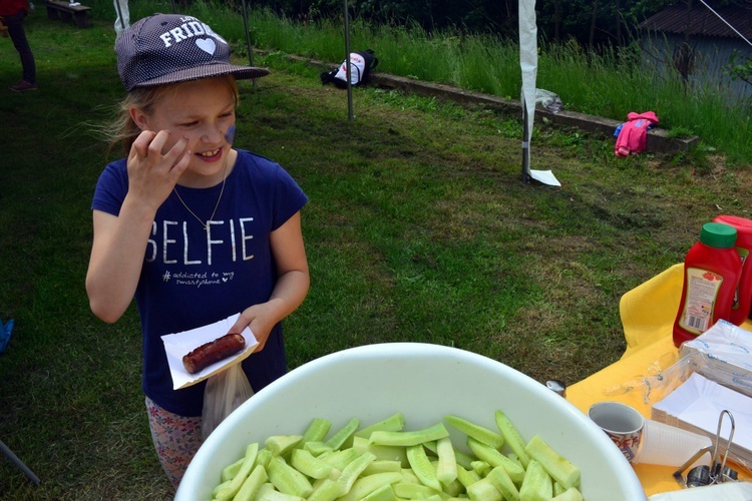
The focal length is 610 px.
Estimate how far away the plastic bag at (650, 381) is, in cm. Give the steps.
Endpoints: (616, 396), (686, 356)
Real size ≈ 19.0 cm
Apparent size = sqrt((686 - 616)^2 + (396 - 356)^2) = 81 px
Distance = focal length * real size / apparent size = 610 * 19.0 / 81 = 143.1 cm
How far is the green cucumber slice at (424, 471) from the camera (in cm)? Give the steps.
Endpoints: (414, 446), (439, 492)
Real size ≈ 8.5 cm
Apparent size = sqrt((439 - 414)^2 + (492 - 446)^2) = 52 px
Distance = focal length * real size / apparent size = 610 * 8.5 / 52 = 99.7 cm
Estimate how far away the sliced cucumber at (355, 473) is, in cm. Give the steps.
Endpoints: (372, 453), (339, 494)
Real size ≈ 8.0 cm
Apparent size = sqrt((372 - 339)^2 + (494 - 453)^2) = 53 px
Distance = focal length * real size / apparent size = 610 * 8.0 / 53 = 92.1 cm
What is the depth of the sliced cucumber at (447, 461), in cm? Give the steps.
Endpoints: (447, 437), (447, 485)
Real size ≈ 7.8 cm
Apparent size = 485 - 437 = 48 px
Distance = focal length * real size / apparent size = 610 * 7.8 / 48 = 99.1 cm
